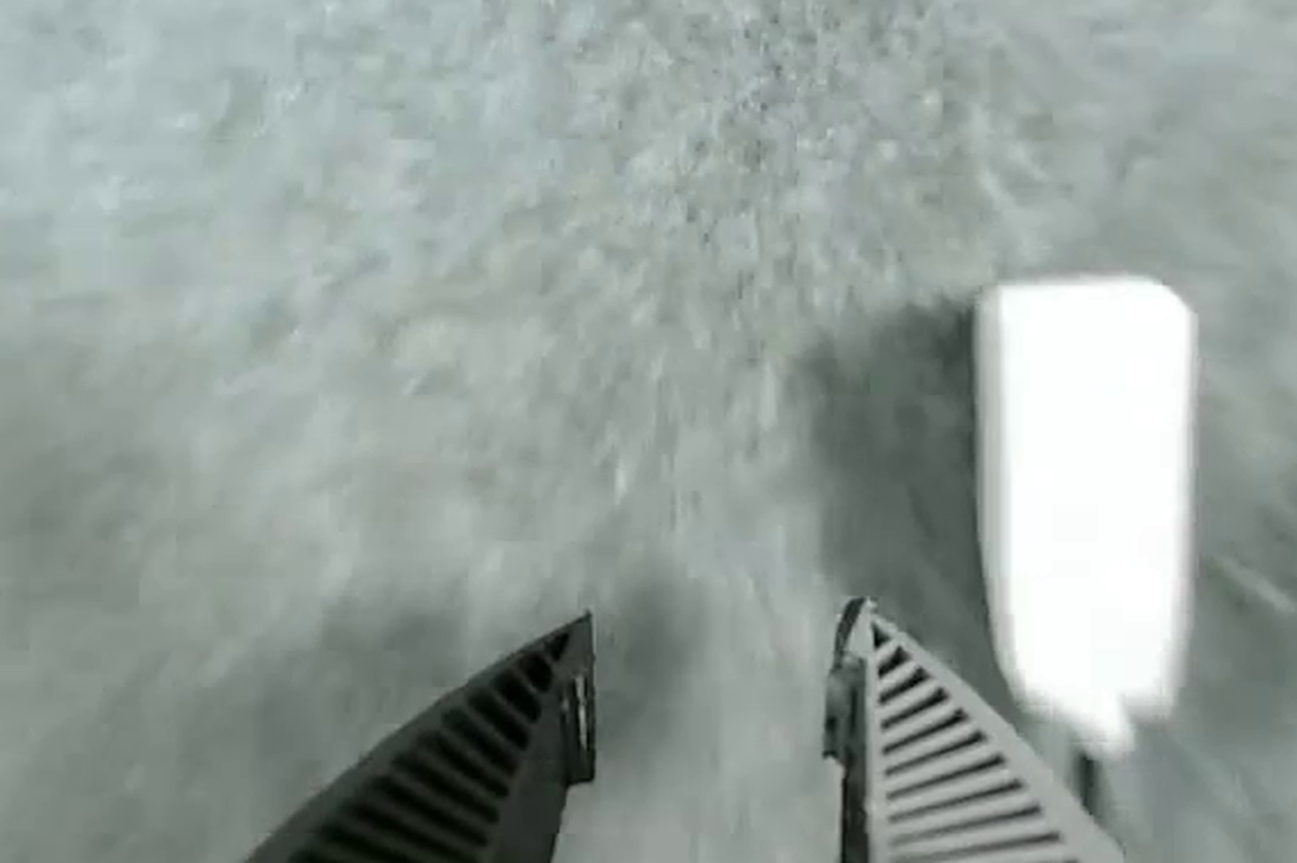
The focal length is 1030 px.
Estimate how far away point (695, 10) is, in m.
0.16
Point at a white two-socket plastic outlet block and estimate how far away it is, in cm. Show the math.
Position in the image: (1085, 361)
Edge pixels: (1085, 279), (1085, 747)
Size in the image = 747 - 279 = 468 px
Physical size: about 6.7 cm
Depth = focal length * physical size / size in the image = 1030 * 6.7 / 468 = 14.7 cm
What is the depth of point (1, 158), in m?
0.18
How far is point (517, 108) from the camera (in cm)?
16.5
